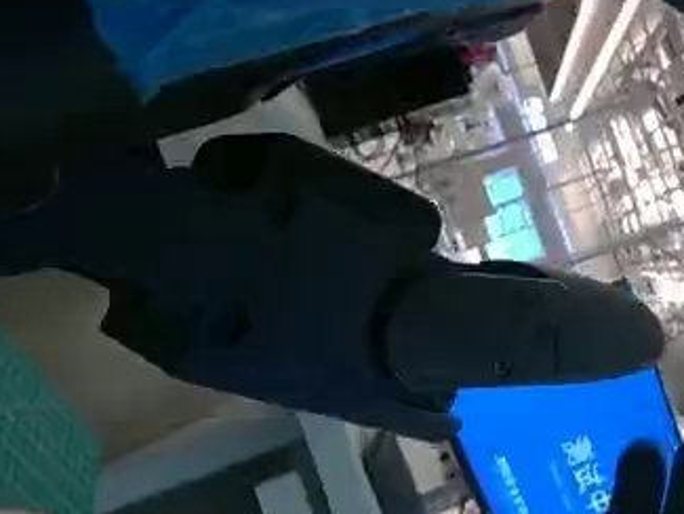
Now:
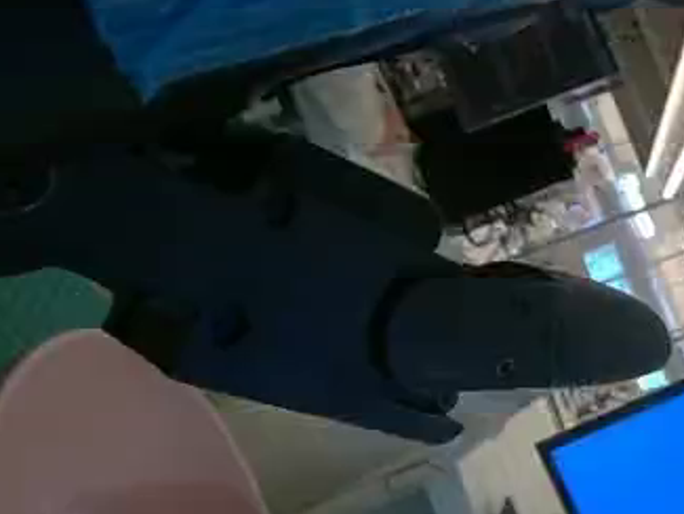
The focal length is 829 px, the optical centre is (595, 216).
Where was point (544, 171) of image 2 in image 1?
[439, 87]
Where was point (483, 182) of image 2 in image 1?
[372, 92]
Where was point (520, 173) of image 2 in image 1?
[412, 85]
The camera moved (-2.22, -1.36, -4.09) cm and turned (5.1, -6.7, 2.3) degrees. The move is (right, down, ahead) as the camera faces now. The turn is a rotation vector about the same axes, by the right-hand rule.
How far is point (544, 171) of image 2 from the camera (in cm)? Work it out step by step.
Match in image 1: (439, 87)
Lens distortion: small
Corrected for the turn = (439, 87) rotated by (-5.1, 6.7, -2.3) degrees = (535, 167)
Disparity in x = 535 - 544 = -9 px, too small to triangulate
Estimated depth ≈ 203.9 cm
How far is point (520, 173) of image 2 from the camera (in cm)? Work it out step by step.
Match in image 1: (412, 85)
Lens distortion: small
Corrected for the turn = (412, 85) rotated by (-5.1, 6.7, -2.3) degrees = (509, 167)
Disparity in x = 509 - 520 = -11 px
Pixels from centre = 509 - 595 = -86 px
Depth = (focal length · move right - pixels from centre · move ahead) / disparity = (829 · (-2.22) - (-86) · (-4.09)) / (-11) = (-1840.38 - 351.74) / (-11) = -2192.12 / (-11) = 199.3 cm
